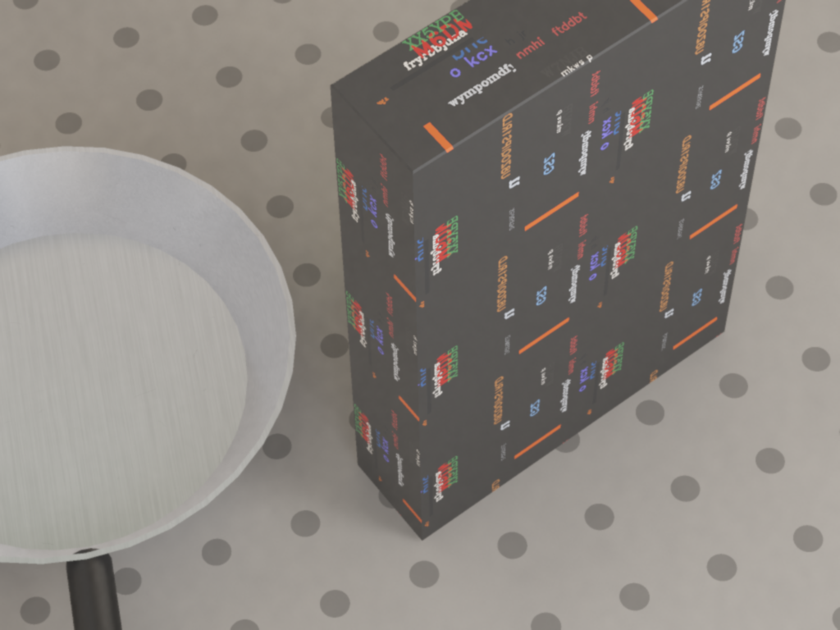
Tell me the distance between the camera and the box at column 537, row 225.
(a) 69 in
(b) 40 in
(b) 40 in
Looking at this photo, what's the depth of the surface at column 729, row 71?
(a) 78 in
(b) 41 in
(b) 41 in
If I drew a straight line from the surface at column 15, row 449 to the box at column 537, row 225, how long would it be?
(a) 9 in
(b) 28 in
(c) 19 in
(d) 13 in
(d) 13 in
